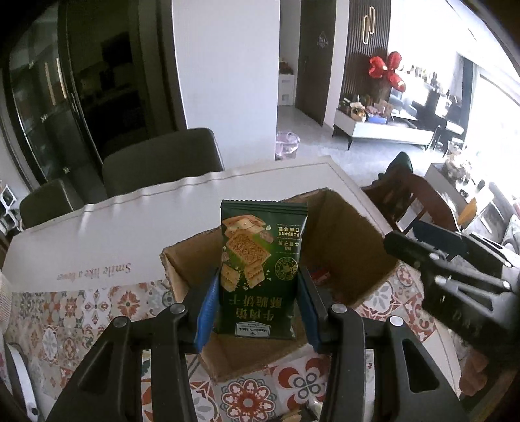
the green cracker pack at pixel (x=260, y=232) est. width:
0.04 meters
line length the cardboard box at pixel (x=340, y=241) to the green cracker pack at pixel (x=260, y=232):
0.21 meters
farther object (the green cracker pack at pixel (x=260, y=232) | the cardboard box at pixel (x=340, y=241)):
The cardboard box
